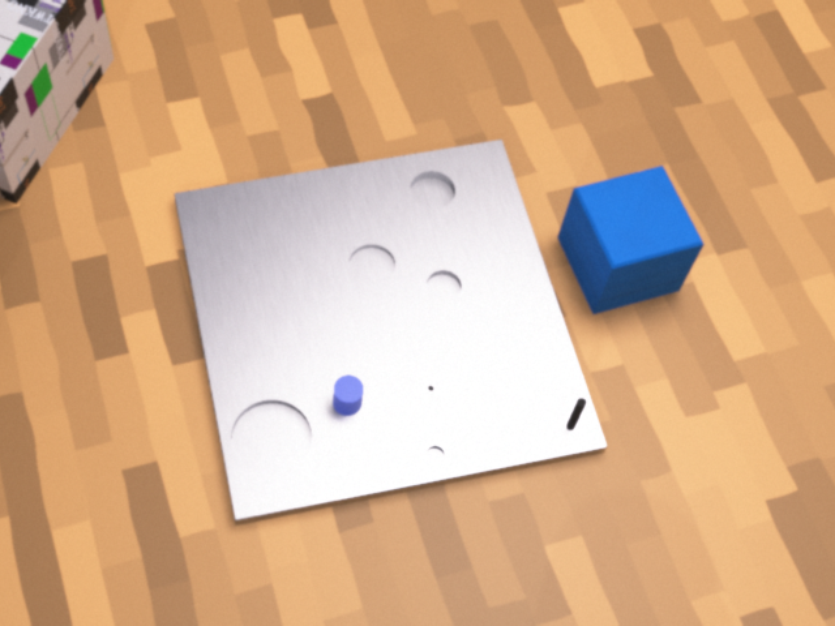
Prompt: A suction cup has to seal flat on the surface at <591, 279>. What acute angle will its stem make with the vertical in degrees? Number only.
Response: 90

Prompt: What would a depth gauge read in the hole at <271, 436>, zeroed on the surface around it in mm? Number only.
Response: 5

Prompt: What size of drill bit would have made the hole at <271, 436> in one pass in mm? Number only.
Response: 43

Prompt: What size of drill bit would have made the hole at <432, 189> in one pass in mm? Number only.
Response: 27

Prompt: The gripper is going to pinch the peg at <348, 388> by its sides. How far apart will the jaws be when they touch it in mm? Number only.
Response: 16

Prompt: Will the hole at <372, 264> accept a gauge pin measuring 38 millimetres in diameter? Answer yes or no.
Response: no

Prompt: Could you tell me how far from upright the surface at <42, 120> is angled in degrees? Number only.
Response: 0

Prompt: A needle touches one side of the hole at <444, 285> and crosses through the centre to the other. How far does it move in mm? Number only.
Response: 20

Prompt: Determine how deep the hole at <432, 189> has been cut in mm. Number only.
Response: 7

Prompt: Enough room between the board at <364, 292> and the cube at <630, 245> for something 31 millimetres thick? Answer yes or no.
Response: no

